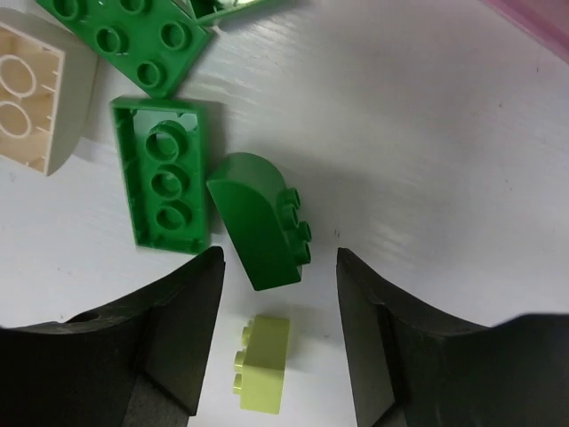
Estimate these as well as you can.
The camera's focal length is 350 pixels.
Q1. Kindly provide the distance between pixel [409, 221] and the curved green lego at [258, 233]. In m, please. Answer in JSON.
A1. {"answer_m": 0.067}

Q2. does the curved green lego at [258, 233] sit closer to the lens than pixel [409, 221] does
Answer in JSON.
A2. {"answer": true}

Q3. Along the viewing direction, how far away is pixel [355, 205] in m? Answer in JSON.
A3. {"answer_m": 0.148}

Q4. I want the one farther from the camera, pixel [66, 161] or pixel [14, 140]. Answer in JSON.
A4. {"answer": "pixel [66, 161]"}

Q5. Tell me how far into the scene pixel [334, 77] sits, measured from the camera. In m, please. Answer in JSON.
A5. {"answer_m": 0.127}

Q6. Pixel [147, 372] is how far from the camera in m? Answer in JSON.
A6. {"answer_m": 0.072}

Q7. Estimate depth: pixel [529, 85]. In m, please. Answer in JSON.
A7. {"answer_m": 0.122}

